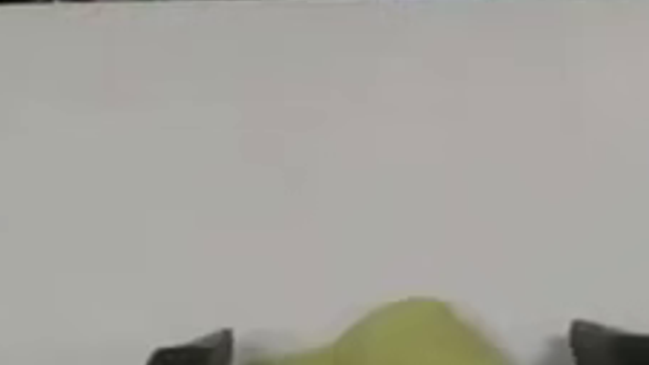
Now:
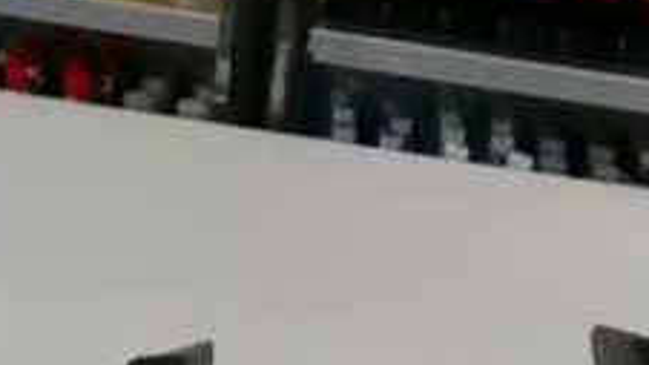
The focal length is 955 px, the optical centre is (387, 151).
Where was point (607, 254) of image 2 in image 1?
out of view
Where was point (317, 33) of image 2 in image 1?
out of view
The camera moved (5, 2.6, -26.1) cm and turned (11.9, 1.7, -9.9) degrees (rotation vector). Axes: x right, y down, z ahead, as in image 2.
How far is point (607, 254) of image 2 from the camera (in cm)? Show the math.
In image 1: out of view, so can't triangulate
Depth ≈ 56.9 cm
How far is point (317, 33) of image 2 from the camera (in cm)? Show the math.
In image 1: out of view, so can't triangulate
Depth ≈ 111.1 cm
